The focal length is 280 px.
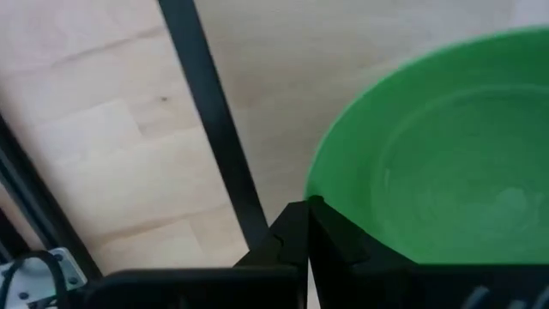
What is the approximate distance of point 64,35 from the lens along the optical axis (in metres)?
0.192

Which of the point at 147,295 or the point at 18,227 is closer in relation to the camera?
the point at 147,295

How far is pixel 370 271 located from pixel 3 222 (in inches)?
11.21

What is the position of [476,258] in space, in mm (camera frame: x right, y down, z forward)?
(101, 51, 139)

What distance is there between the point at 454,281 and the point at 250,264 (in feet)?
0.123

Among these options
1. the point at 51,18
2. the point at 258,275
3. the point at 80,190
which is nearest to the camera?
the point at 258,275

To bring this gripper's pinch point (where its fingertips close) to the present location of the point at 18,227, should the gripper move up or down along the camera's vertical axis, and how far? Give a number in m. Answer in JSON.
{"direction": "down", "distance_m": 0.037}

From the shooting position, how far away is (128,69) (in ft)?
0.653

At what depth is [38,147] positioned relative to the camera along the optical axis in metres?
0.210

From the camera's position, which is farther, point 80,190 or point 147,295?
point 80,190

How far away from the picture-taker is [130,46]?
0.194 metres

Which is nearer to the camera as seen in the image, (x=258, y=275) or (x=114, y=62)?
(x=258, y=275)

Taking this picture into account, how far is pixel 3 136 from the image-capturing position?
201 millimetres

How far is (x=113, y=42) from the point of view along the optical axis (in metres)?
0.194

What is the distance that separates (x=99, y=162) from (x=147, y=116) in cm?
5.5

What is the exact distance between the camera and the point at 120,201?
225 millimetres

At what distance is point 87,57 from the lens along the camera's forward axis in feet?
0.644

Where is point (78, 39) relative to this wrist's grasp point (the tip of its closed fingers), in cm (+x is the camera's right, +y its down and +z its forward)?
(-14.9, -10.2, 8.3)

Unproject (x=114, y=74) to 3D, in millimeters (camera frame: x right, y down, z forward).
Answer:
(-118, -60, 200)

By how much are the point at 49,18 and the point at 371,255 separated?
0.812 ft

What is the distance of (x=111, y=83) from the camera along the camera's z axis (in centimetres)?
20.2

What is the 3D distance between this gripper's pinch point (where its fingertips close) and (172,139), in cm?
14.0

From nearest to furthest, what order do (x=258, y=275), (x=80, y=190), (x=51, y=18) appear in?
(x=258, y=275), (x=51, y=18), (x=80, y=190)

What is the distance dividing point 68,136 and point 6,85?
0.050 meters

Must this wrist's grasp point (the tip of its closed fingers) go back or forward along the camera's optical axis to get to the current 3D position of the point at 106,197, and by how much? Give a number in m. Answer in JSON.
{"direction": "forward", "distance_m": 0.114}

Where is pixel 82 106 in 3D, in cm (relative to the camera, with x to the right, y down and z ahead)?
(-14.5, -3.8, 20.5)
